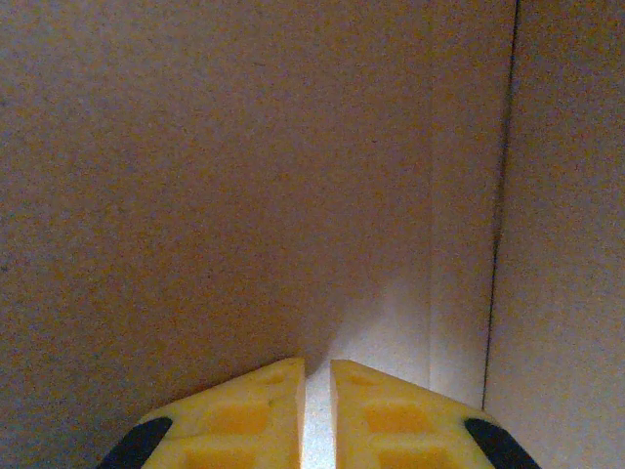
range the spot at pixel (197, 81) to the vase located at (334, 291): Not in view.
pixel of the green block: Not in this picture.
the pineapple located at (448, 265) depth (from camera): No pineapple in this image.
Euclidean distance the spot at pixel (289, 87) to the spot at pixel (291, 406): 0.060 m.
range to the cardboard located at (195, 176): 0.068 m.
